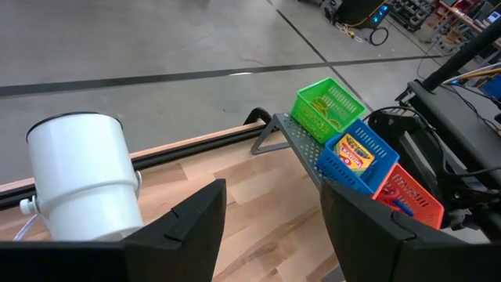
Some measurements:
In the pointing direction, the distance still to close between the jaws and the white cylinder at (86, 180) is 5.8 in.
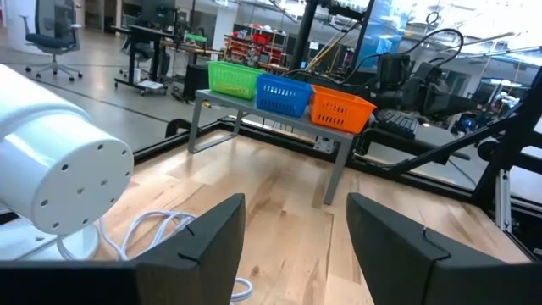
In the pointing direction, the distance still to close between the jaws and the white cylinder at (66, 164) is 3.5 in.
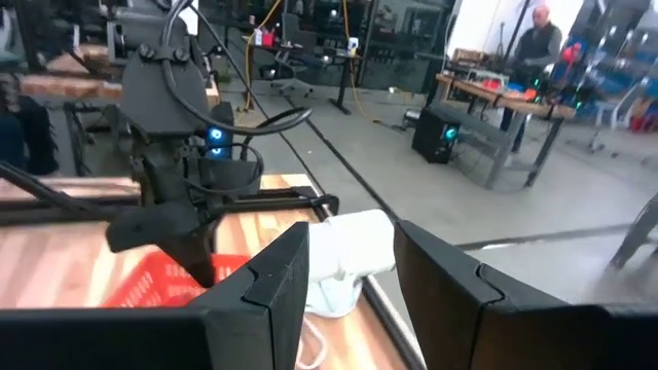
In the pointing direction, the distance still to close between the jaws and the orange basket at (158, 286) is 7.6 in.
